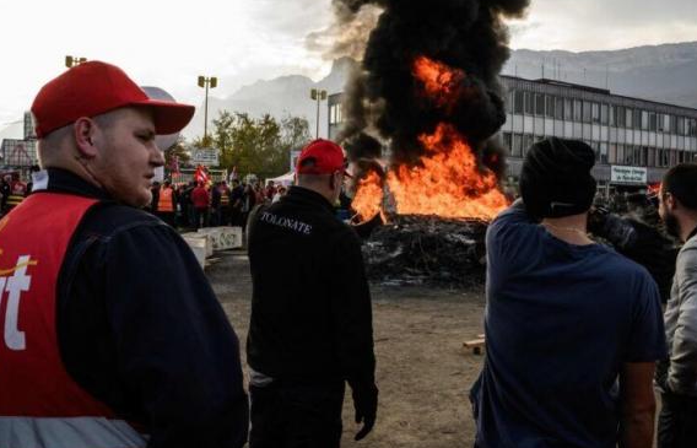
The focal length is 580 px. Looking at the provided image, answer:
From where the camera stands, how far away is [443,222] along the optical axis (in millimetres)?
15054

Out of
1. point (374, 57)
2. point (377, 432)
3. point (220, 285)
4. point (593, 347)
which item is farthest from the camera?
point (374, 57)

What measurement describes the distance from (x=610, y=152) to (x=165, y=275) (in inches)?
2297

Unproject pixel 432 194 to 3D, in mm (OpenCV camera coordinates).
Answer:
(2801, -980, 19142)

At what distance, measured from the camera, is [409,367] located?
22.6 feet

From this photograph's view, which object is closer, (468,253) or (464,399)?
(464,399)

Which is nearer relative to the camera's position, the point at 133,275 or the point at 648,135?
the point at 133,275

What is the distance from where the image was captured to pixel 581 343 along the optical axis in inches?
75.7

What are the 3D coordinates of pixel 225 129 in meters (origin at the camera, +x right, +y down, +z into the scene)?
(-11.82, -9.11, 56.27)

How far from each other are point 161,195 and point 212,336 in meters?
18.6

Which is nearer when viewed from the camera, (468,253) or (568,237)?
(568,237)

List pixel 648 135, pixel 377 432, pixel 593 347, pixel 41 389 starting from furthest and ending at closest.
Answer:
pixel 648 135 → pixel 377 432 → pixel 593 347 → pixel 41 389

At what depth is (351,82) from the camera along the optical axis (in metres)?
21.6

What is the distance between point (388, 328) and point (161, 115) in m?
7.63

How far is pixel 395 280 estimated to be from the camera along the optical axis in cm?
1380

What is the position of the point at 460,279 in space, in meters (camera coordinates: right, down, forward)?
(2.66, 1.30, 13.62)

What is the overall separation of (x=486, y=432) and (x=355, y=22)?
2184cm

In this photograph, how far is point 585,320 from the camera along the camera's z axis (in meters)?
1.90

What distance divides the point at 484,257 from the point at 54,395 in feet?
42.3

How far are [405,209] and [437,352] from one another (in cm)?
1149

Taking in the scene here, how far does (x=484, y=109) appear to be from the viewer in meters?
19.1

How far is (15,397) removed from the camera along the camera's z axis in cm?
143

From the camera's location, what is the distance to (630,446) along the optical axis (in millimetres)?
1995
